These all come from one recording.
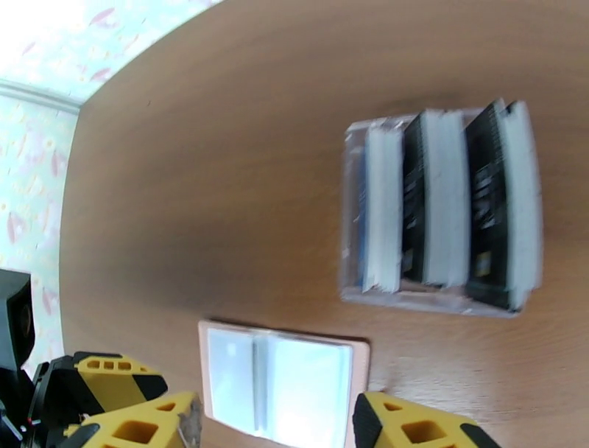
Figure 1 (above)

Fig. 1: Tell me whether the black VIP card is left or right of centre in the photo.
Right

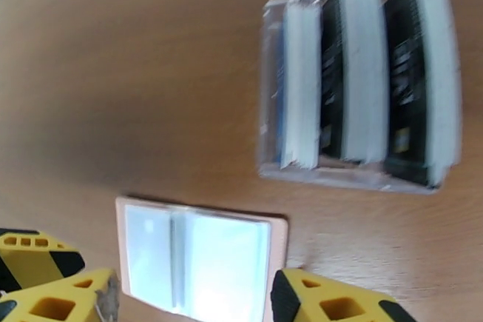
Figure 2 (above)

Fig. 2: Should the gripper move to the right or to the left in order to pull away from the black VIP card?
Left

